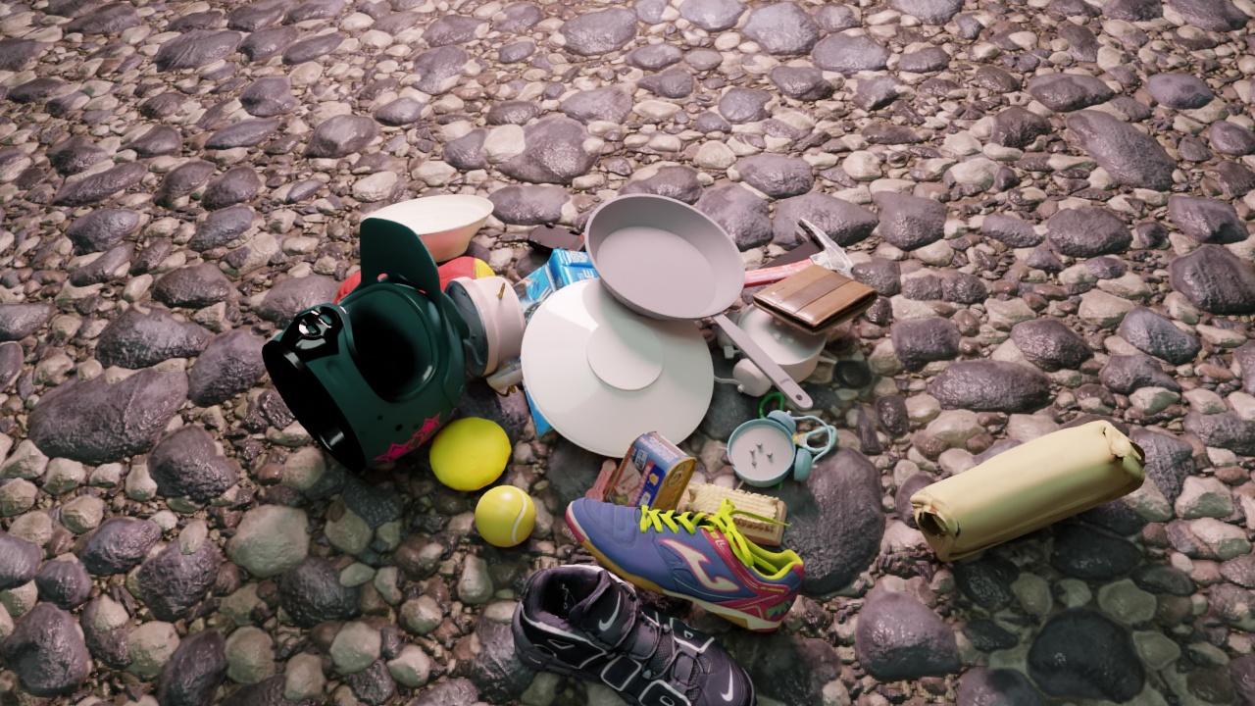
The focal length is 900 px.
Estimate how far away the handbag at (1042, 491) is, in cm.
89.8
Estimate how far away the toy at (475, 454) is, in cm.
103.7
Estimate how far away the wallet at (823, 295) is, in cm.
107.8
